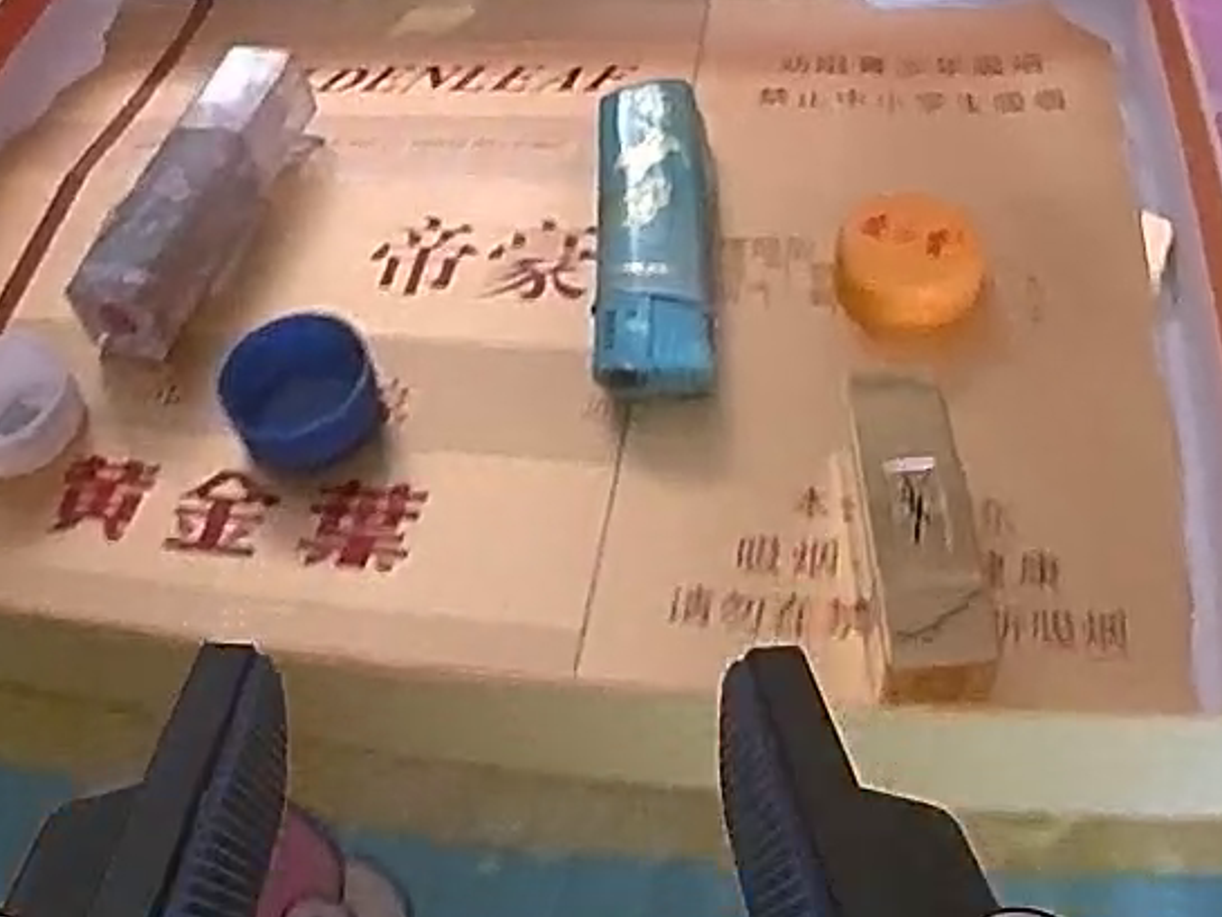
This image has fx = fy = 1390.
Q: What width must the gripper clear to close on the yellow-orange lid at x=904, y=252 in millimeters? Roughly is fine.
A: 28 mm
Q: 10 mm wide hole, the blue cap at x=294, y=382 pass or not
A: no
